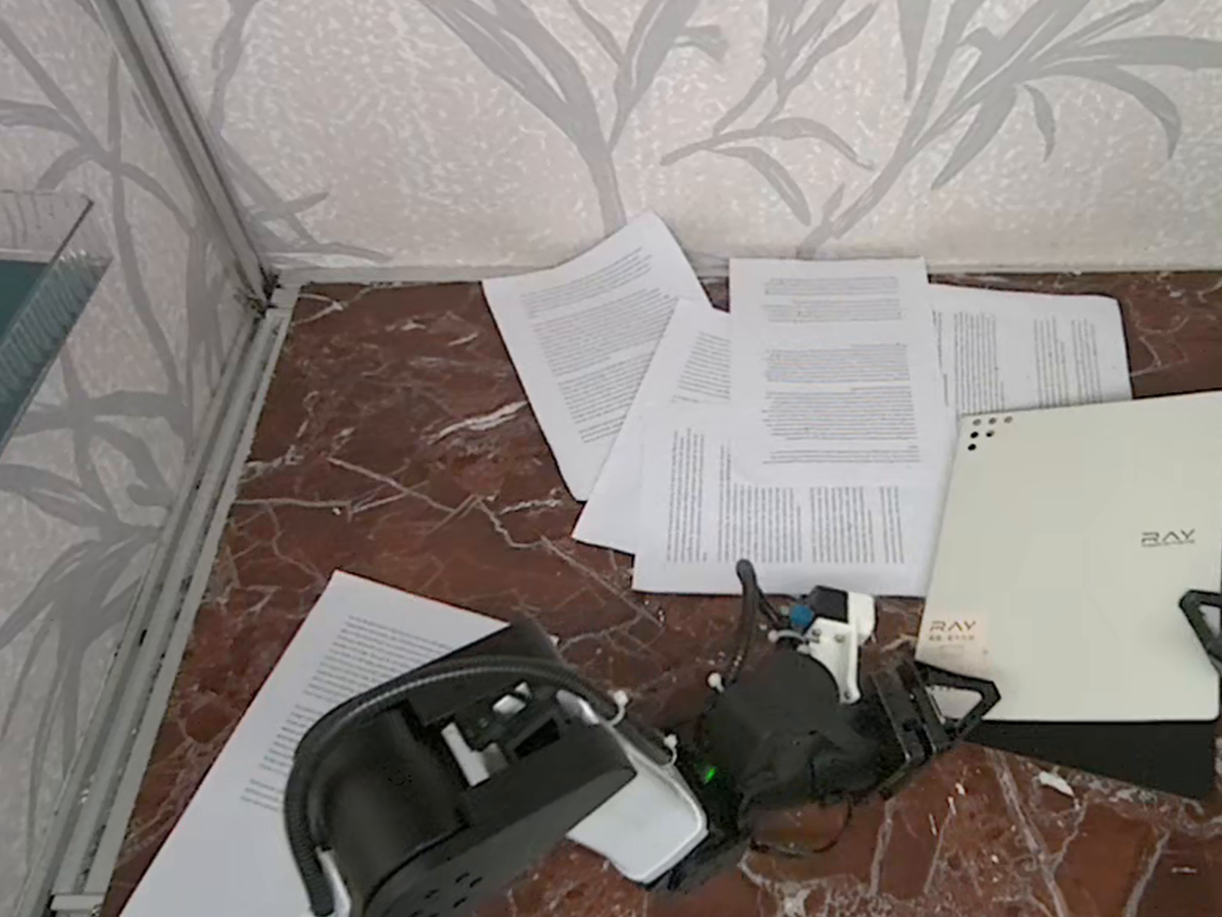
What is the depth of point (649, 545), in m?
1.03
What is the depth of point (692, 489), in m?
1.07
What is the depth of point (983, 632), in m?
0.93
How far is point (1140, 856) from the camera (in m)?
0.86
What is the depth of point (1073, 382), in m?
1.15
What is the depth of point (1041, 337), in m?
1.19
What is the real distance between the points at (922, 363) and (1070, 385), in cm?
14.7
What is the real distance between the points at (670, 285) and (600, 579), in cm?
34.5
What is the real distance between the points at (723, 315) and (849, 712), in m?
0.50
